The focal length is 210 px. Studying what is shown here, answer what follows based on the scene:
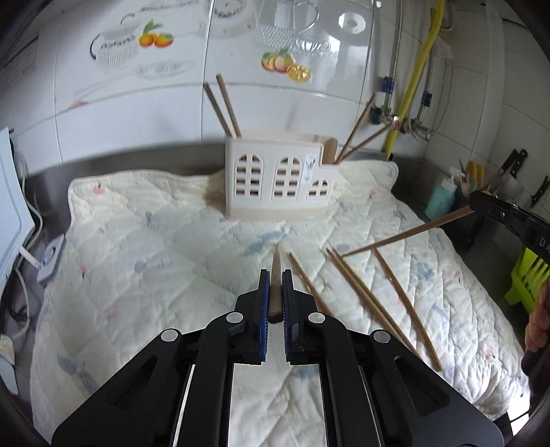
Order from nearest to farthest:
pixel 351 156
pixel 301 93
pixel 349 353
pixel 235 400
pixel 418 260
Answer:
1. pixel 349 353
2. pixel 235 400
3. pixel 418 260
4. pixel 301 93
5. pixel 351 156

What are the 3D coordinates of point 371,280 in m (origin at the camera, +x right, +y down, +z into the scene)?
(0.138, 0.085, 0.280)

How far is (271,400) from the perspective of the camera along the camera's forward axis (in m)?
0.144

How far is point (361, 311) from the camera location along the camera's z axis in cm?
23.7

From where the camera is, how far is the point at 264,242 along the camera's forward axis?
0.322 meters

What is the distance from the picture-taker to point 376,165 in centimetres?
47.0

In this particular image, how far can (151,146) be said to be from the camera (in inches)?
12.52

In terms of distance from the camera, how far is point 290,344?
0.235 feet

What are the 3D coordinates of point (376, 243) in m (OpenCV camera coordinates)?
(0.166, 0.035, 0.327)

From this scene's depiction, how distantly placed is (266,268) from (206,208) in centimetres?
17.1

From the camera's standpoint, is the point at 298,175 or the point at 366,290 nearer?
the point at 366,290

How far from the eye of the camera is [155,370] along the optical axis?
0.048 m

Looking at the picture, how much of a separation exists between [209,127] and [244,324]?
36.5cm

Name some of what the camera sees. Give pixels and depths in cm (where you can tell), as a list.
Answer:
- white utensil holder (275, 182): 33.2 cm
- quilted mat (138, 248): 26.9 cm
- brown chopstick (276, 261)

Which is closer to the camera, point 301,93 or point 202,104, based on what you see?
point 202,104

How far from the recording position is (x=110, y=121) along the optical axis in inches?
10.51

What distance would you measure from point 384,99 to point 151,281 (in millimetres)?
556

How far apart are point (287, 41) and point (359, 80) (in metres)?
0.181
